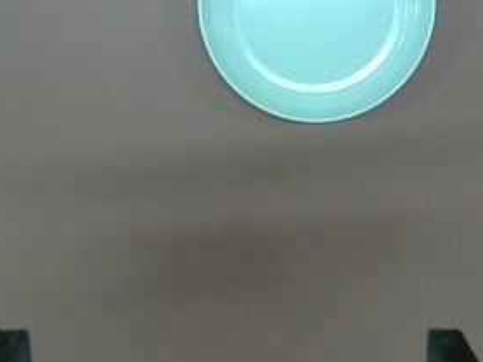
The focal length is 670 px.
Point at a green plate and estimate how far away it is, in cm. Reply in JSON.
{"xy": [314, 2], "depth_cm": 57.6}
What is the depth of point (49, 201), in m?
0.597
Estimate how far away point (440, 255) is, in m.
0.610
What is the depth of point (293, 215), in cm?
60.3
